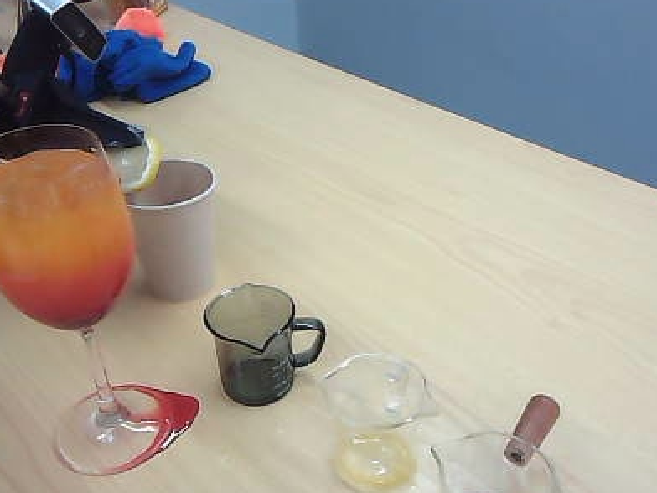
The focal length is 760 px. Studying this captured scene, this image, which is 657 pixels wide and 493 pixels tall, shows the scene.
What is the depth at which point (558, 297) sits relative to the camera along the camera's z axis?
0.593 meters

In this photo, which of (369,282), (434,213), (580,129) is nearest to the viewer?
(369,282)

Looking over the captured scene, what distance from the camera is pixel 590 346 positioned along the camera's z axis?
1.793 feet

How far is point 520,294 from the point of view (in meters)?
0.599

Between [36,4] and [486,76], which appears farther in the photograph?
[486,76]

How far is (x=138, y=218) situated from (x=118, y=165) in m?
0.050

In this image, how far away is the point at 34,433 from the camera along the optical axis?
496 mm

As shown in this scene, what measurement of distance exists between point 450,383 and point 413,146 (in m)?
0.350

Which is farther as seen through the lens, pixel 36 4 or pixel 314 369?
pixel 36 4

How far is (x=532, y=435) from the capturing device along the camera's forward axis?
0.425 metres

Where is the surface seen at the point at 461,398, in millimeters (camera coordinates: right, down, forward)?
(90, 102, 509)

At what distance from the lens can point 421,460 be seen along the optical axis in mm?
467

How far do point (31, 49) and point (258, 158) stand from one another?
26.9cm

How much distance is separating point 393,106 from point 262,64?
21.5 centimetres

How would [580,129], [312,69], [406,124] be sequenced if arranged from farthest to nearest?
[580,129] > [312,69] > [406,124]

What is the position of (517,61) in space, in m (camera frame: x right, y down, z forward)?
(0.471, -0.462, 1.918)

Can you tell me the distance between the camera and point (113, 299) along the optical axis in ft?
1.341

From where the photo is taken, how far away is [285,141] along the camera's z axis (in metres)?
0.825

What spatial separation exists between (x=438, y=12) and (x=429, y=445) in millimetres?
1770

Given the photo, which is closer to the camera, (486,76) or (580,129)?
(580,129)

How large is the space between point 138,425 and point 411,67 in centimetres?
188.5

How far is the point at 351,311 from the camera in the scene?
1.930 feet

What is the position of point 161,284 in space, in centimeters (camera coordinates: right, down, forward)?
(-13.0, 3.0, 59.6)
